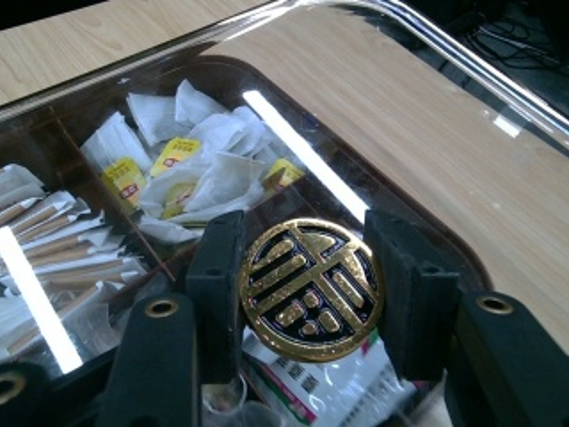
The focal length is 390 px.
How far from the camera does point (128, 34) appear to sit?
38.2cm

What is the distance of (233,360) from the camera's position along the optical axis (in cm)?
7.5

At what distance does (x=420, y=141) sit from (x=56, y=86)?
322 mm

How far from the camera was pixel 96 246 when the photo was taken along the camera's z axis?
8.07 inches

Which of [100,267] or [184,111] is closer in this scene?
[100,267]

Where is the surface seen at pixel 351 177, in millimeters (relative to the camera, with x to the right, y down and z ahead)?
(41, -22, 239)

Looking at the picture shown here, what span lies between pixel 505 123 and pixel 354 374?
29.1 centimetres

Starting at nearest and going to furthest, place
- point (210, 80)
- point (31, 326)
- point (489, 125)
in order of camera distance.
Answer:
1. point (31, 326)
2. point (210, 80)
3. point (489, 125)

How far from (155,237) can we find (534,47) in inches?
73.05

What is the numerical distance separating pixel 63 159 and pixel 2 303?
11.2cm

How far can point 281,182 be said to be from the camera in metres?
0.237

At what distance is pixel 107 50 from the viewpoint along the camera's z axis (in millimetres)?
365

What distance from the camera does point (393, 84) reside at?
0.374 m

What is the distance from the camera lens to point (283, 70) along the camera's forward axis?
37.2 cm

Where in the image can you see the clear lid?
(448,134)

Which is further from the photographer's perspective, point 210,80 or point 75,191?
point 210,80

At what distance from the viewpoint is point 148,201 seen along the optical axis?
218 mm

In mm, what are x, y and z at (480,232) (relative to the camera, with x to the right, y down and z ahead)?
(143, 14, 285)
